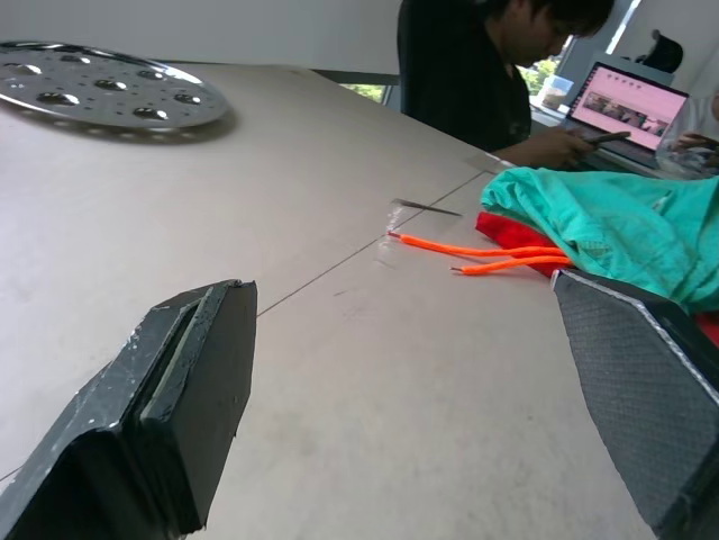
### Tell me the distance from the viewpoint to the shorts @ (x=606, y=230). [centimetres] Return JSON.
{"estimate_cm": 33.4}

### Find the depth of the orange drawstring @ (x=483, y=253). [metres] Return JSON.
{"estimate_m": 0.339}

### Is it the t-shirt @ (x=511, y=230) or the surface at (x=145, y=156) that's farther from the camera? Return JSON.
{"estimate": "t-shirt @ (x=511, y=230)"}

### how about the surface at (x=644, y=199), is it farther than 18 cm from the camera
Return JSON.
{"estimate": true}

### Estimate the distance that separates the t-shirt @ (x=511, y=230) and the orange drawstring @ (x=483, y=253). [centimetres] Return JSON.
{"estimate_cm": 4.6}

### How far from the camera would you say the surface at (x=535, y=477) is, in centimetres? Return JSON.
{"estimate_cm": 18.6}

